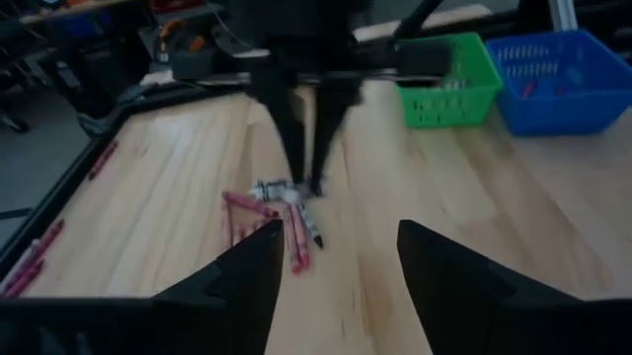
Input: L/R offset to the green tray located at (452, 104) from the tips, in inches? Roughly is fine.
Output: 6 inches right
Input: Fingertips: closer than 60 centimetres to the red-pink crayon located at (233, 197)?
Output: yes
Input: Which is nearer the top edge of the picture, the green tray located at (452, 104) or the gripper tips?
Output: the green tray located at (452, 104)
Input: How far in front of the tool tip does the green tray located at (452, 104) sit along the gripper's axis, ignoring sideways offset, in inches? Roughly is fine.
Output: 11 inches
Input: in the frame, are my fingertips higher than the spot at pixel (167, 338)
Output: yes
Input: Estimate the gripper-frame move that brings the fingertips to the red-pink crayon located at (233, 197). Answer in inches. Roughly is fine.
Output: 4 inches left, 4 inches down, 10 inches forward
